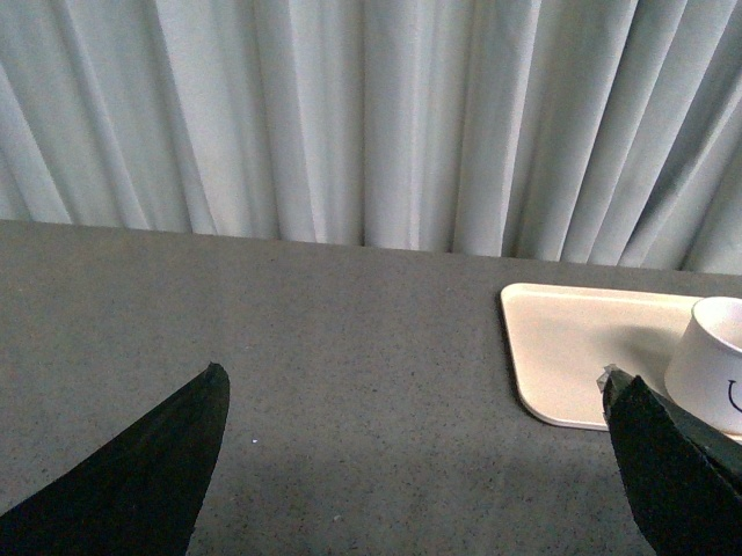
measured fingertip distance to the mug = 37.3 cm
